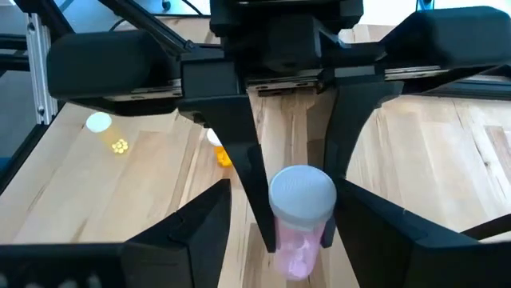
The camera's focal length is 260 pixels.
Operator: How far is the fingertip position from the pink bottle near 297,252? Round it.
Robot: 3 centimeters.
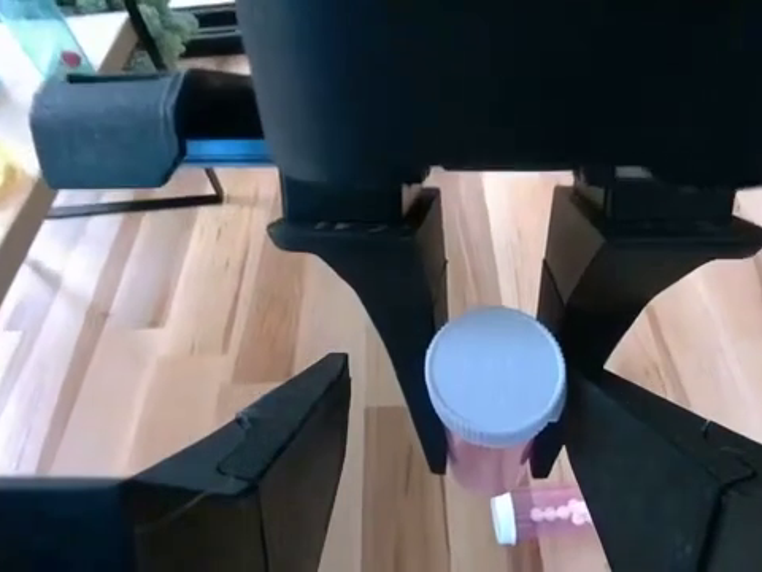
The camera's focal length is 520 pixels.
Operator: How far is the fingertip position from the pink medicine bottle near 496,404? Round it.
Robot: 2 centimeters.
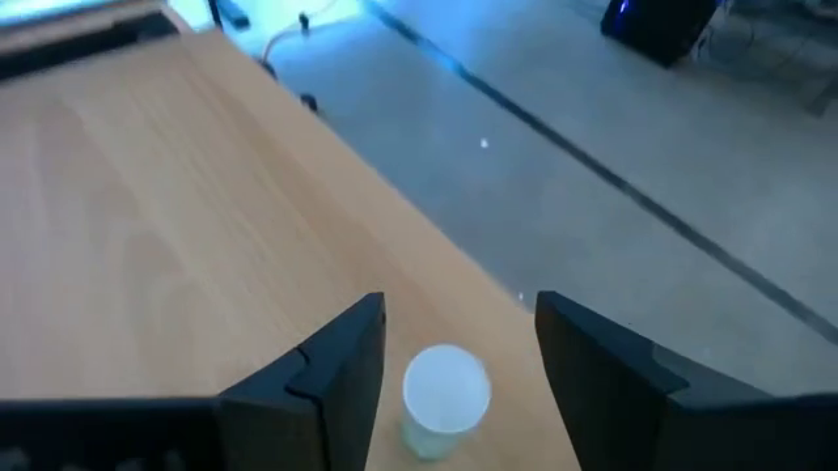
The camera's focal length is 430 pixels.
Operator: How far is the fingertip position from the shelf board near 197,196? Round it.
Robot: 19 centimeters.
